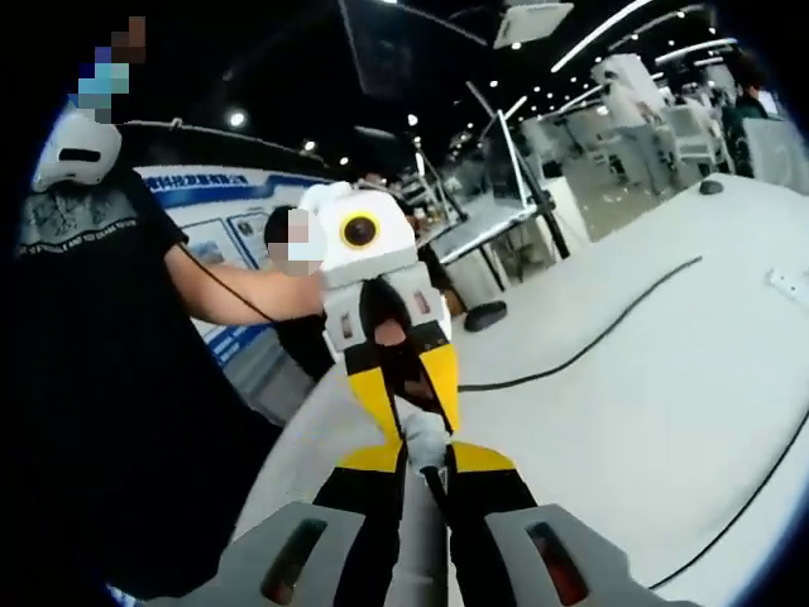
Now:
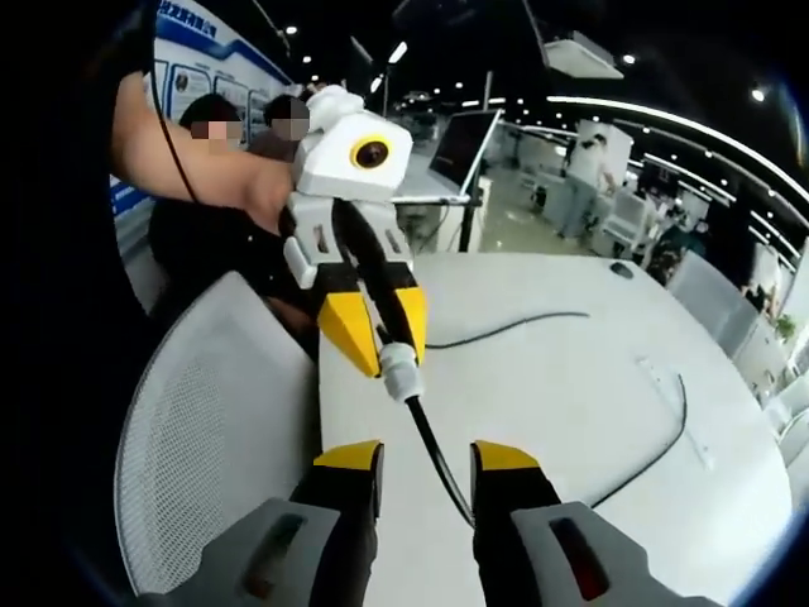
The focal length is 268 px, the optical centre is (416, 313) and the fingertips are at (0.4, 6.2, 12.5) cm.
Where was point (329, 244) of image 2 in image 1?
[354, 328]
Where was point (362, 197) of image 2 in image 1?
[382, 271]
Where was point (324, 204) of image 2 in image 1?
[351, 290]
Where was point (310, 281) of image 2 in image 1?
[343, 367]
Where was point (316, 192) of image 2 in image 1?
[340, 283]
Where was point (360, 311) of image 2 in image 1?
[379, 387]
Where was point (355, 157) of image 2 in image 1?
[347, 241]
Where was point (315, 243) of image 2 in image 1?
[341, 331]
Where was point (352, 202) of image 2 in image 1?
[380, 278]
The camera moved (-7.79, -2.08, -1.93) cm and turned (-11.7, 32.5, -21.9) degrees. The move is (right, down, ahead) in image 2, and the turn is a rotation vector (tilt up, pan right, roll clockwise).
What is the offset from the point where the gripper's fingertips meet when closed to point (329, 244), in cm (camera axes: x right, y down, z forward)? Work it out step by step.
In image 1: (354, 328)
Lens distortion: small
Corrected for the turn = (354, 328) rotated by (11.7, -32.5, 21.9) degrees = (154, 195)
Parallax in x = 154 - 329 = -175 px
Pixels from centre = 154 - 416 = -262 px
Depth = (focal length × move right - pixels from centre × move ahead) / parallax = (268 × (-7.79) - (-262) × (-1.93)) / (-175) = (-2087.72 - 505.66) / (-175) = -2593.38 / (-175) = 14.8 cm
Right of the camera ≈ -5.2 cm
Down from the camera ≈ -4.1 cm
From the fingertips = (right, down, depth) - fingertips = (-5.2, -4.1, 14.8) - (0.4, 6.2, 12.5) = (-5.6, -10.3, 2.3) cm
If I closed now, would that point be between the fingertips? no
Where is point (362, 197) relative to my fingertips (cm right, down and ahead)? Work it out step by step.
In image 1: (382, 271)
Lens distortion: small
Corrected for the turn = (382, 271) rotated by (11.7, -32.5, 21.9) degrees = (229, 143)
Parallax in x = 229 - 362 = -133 px
Pixels from centre = 229 - 416 = -187 px
Depth = (focal length × move right - pixels from centre × move ahead) / parallax = (268 × (-7.79) - (-187) × (-1.93)) / (-133) = (-2087.72 - 360.91) / (-133) = -2448.63 / (-133) = 18.4 cm
Right of the camera ≈ -4.1 cm
Down from the camera ≈ -8.7 cm
From the fingertips = (right, down, depth) - fingertips = (-4.1, -8.7, 18.4) - (0.4, 6.2, 12.5) = (-4.5, -14.9, 5.9) cm
If I closed now, would that point be between the fingertips? no
